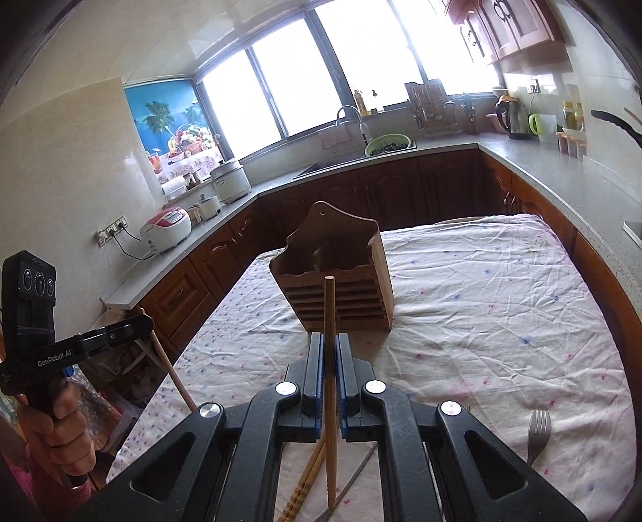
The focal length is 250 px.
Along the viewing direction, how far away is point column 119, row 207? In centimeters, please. 114.9 centimeters
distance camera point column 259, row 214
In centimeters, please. 164.2 centimeters
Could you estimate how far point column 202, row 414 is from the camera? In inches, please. 2.5 inches
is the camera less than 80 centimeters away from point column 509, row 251 Yes
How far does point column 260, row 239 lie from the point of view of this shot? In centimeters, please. 163.3 centimeters
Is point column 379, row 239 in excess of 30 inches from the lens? No
